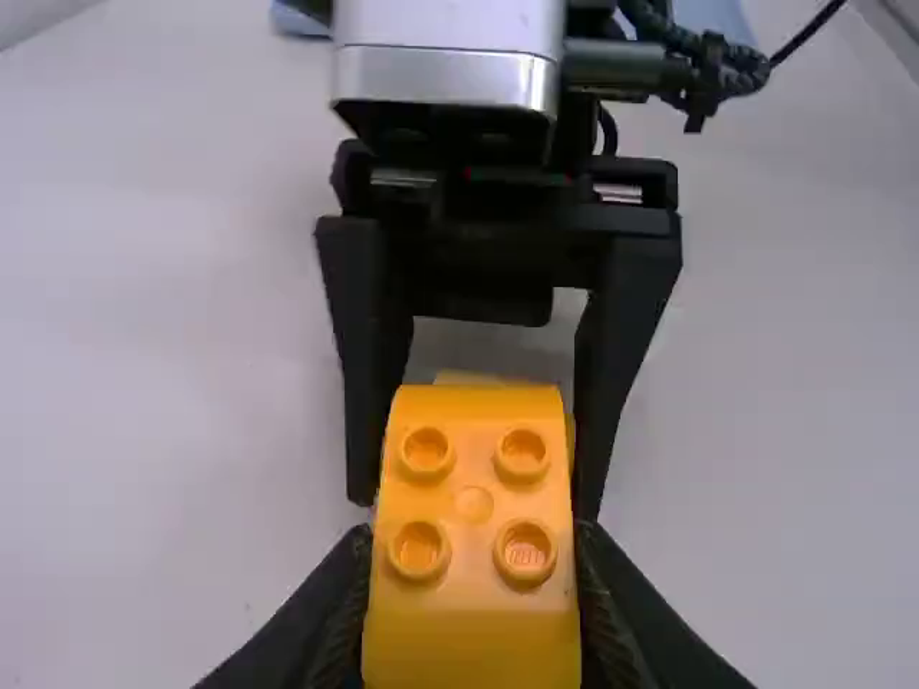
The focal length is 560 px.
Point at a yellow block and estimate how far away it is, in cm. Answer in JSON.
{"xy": [474, 587], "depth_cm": 8.3}
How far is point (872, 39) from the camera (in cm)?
48.4
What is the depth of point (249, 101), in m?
0.36
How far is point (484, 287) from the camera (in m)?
0.19
